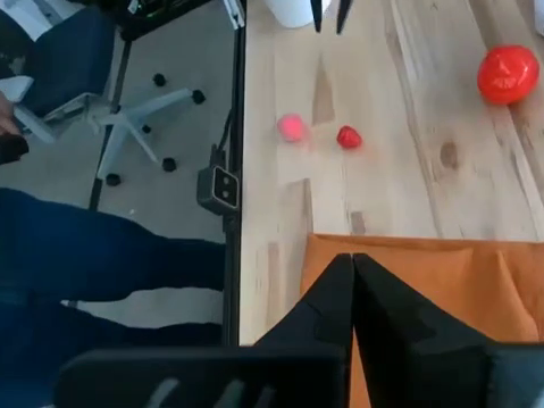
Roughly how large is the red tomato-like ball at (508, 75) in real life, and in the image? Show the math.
Real size ~ 5.3 cm
Edges: (508, 46), (508, 103)
Size in pixels = 103 - 46 = 57 px
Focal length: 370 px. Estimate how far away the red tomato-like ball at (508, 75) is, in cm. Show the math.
Depth = focal length * real size / size in pixels = 370 * 5.3 / 57 = 34.4 cm
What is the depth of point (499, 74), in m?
0.345
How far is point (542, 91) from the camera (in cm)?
36.2
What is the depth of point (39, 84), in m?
1.528
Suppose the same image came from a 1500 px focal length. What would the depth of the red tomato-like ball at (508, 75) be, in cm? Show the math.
Depth = focal length * real size / size in pixels = 1500 * 5.3 / 57 = 139.5 cm
